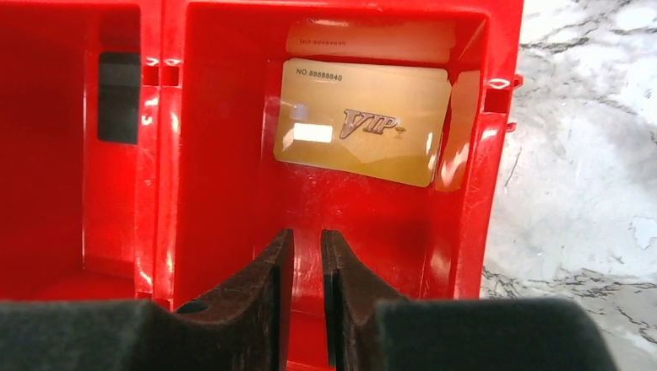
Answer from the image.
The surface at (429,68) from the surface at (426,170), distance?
5 cm
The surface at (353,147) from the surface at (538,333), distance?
17 cm
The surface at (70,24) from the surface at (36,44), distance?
5 cm
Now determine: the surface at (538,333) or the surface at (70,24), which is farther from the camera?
the surface at (70,24)
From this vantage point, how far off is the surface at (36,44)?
19 cm
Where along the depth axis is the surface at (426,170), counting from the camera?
19 cm
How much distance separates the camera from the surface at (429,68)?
18 cm
